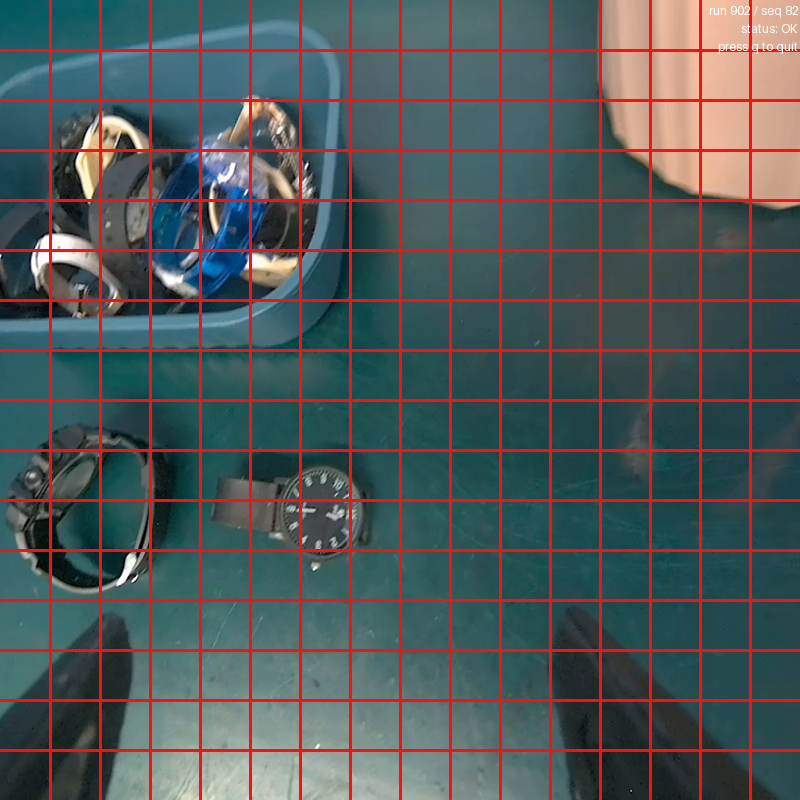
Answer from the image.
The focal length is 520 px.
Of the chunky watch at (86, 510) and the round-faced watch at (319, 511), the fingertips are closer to the round-faced watch.
